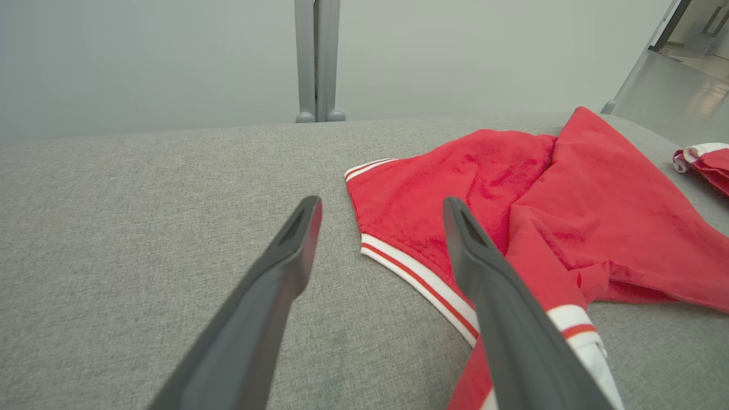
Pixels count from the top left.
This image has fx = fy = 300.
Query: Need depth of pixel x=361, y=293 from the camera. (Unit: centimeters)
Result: 19.2 cm
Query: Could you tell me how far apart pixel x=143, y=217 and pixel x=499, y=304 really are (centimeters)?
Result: 24.3 cm
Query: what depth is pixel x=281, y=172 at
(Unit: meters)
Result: 0.269 m
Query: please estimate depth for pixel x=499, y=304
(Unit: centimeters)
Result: 6.8 cm
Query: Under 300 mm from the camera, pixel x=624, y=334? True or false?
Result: true
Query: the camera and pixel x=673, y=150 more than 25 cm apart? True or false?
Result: true
